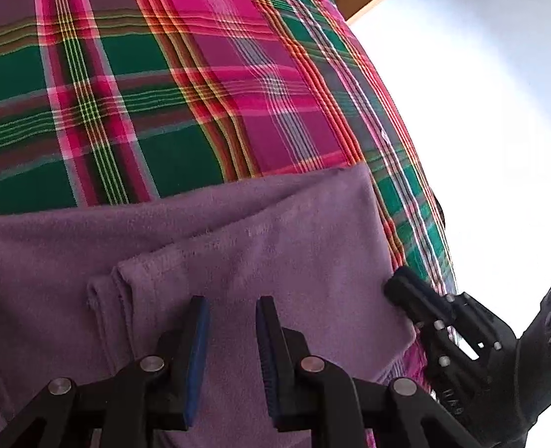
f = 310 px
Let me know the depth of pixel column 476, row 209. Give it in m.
1.186 meters

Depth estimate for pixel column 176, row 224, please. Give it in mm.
119 millimeters

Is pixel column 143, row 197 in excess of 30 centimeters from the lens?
No

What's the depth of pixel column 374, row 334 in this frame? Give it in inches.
7.3 inches

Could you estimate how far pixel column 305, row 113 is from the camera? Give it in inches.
9.2 inches

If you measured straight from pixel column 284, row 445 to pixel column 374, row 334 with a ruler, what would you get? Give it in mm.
92 millimeters

